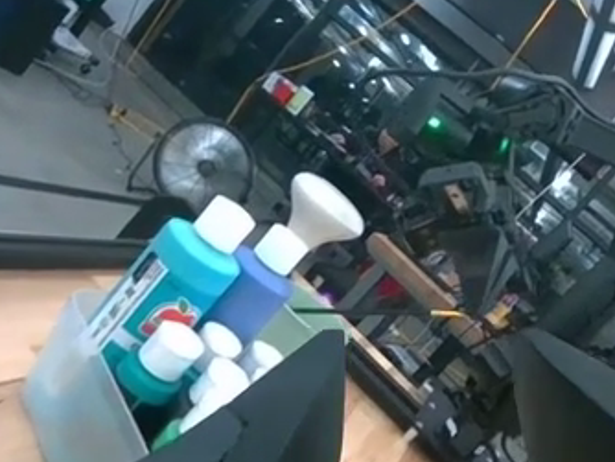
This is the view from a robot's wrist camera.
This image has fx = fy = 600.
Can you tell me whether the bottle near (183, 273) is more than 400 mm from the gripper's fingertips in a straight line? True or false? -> False.
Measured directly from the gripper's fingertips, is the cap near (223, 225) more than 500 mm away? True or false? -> False.
